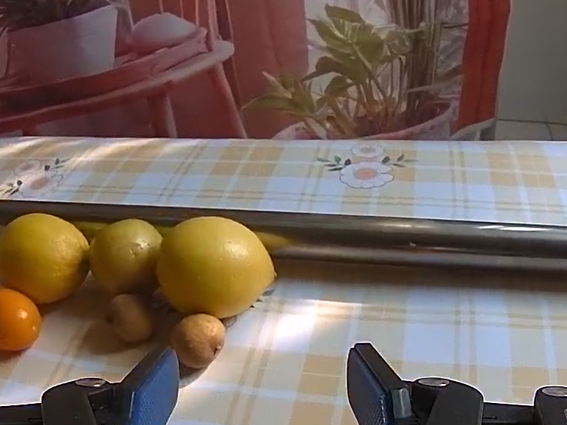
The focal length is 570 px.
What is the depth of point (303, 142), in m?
0.47
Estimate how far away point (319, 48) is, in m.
0.81
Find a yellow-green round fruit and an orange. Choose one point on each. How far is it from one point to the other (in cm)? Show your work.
Yellow-green round fruit: at (214, 267), depth ≈ 28.5 cm
Orange: at (8, 317), depth ≈ 29.4 cm
Offset across the image ≈ 12.3 cm
Depth offset = 29.4 - 28.5 = 0.9 cm
Distance = sqrt(offset across the image^2 + depth offset^2) = sqrt(12.3^2 + 0.9^2) = 12.3 cm
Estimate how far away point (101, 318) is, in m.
0.32
